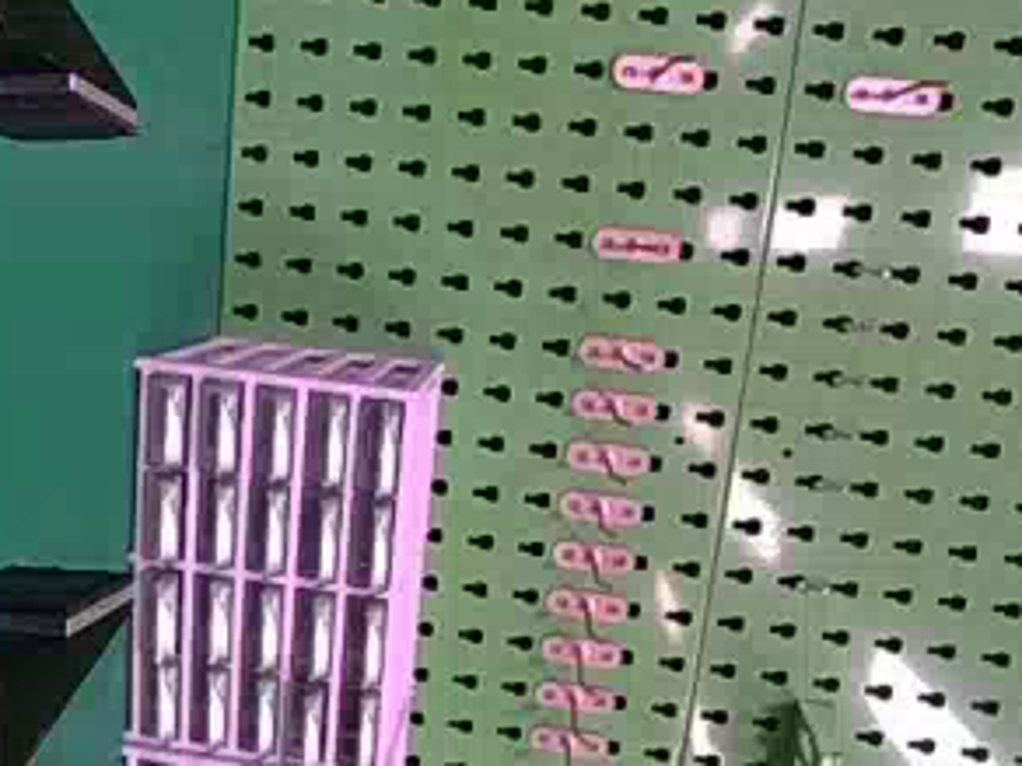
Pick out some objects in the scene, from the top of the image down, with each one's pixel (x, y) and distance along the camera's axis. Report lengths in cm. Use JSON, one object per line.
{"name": "pink pegboard hook", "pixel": [635, 71], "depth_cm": 65.7}
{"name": "pink pegboard hook", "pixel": [883, 96], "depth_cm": 64.4}
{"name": "pink pegboard hook", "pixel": [610, 243], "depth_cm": 68.6}
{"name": "pink pegboard hook", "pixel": [596, 351], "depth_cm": 70.0}
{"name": "pink pegboard hook", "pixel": [589, 403], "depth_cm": 70.8}
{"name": "pink pegboard hook", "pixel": [582, 456], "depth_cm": 71.4}
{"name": "pink pegboard hook", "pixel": [586, 508], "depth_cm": 72.0}
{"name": "pink pegboard hook", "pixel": [603, 561], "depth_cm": 72.6}
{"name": "pink pegboard hook", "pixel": [568, 603], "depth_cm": 73.6}
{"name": "pink pegboard hook", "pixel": [572, 652], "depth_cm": 74.3}
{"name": "pink pegboard hook", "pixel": [582, 697], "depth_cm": 74.8}

